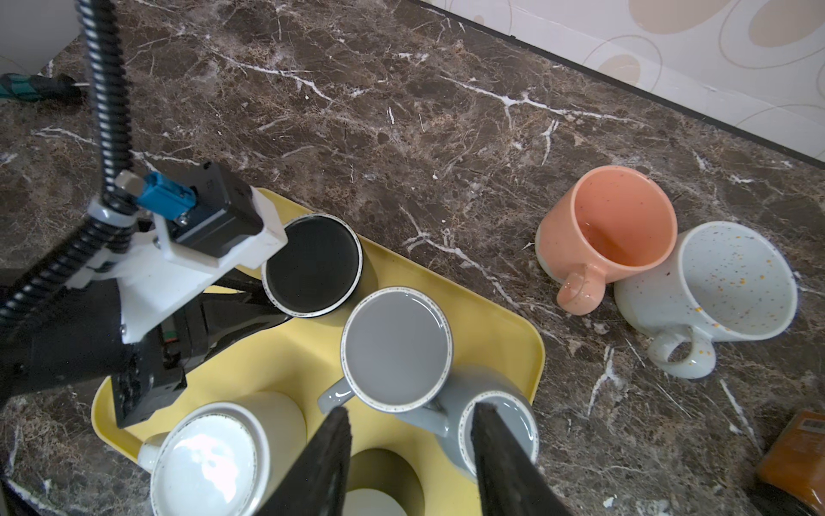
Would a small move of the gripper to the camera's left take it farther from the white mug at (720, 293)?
yes
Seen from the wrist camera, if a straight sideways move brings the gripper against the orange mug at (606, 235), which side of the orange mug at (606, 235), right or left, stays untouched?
right
